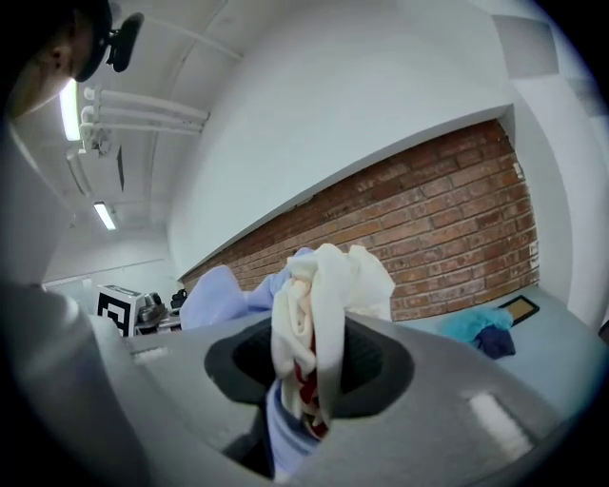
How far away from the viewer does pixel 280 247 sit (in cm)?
86.8

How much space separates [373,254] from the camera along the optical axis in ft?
1.90

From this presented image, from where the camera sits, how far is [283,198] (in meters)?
0.63

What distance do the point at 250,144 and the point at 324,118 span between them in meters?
0.48

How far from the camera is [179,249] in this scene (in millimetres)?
2167

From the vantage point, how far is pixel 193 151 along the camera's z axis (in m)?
1.32

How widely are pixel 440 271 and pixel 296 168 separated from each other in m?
0.72

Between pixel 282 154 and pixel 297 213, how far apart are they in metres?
0.31

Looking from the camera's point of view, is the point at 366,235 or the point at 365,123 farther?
the point at 366,235

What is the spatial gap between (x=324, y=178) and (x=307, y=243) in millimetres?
356

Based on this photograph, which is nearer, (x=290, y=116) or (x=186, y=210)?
(x=290, y=116)

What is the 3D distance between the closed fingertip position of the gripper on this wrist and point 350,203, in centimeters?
57.5

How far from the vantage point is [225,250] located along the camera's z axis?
1277mm

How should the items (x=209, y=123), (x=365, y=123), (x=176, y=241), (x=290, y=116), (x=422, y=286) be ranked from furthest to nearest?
(x=176, y=241) > (x=209, y=123) > (x=290, y=116) > (x=422, y=286) > (x=365, y=123)

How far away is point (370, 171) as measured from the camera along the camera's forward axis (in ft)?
1.76

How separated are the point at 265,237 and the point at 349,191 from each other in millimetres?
606

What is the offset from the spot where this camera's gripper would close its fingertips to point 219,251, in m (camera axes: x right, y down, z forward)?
(-0.833, 0.070, 1.146)

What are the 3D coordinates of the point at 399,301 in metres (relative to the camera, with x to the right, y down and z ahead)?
(0.398, 0.274, 0.531)

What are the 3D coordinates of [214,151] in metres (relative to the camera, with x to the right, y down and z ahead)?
(-0.788, -0.744, 0.994)

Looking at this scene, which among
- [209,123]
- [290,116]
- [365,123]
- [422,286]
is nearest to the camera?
[365,123]

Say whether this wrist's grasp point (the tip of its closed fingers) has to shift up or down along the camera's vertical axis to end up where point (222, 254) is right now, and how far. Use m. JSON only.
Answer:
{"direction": "down", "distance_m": 0.107}

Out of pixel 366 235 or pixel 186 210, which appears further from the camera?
pixel 186 210

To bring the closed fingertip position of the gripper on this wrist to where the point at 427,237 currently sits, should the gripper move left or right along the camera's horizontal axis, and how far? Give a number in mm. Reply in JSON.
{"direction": "right", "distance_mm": 465}

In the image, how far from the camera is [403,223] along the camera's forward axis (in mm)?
498

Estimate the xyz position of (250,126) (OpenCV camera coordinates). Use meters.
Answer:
(-0.342, -0.687, 0.712)

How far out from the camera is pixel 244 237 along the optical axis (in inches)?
42.10

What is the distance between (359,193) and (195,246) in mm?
1811
